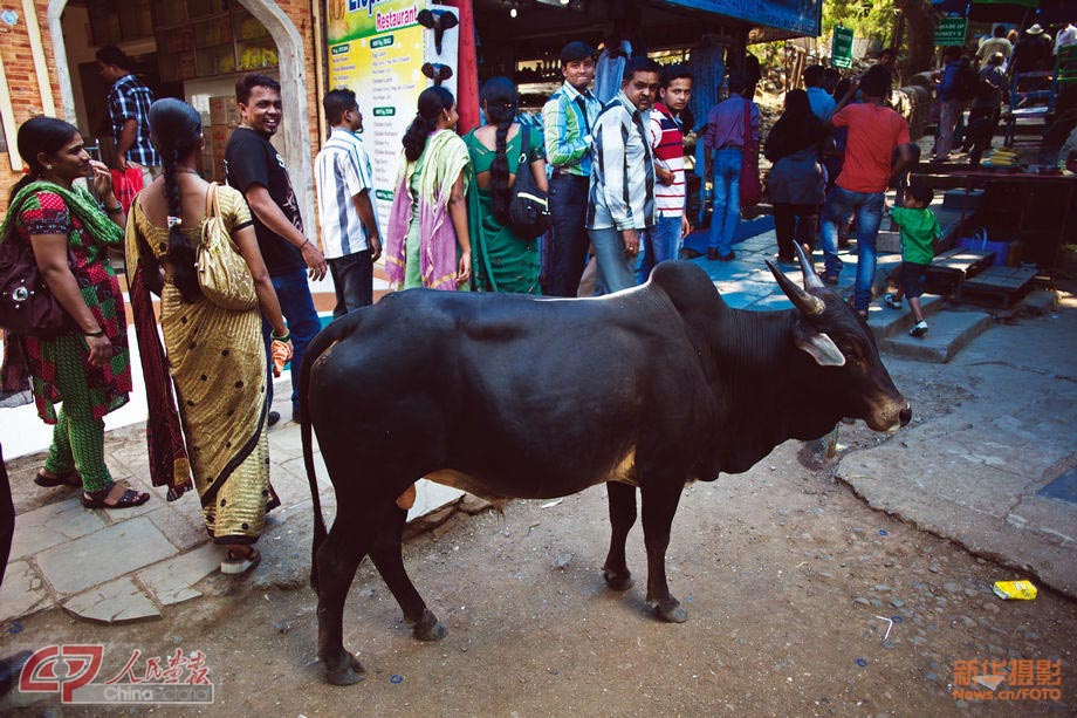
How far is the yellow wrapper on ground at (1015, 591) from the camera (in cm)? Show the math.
Opposite edges: (992, 590), (1038, 590)
Actual size ≈ 19.9 cm
Size in pixels = 1038 - 992 = 46 px
Focal length ≈ 710 px
Distance from the camera = focal length · actual size / size in pixels = 710 · 19.9 / 46 = 307.2 cm
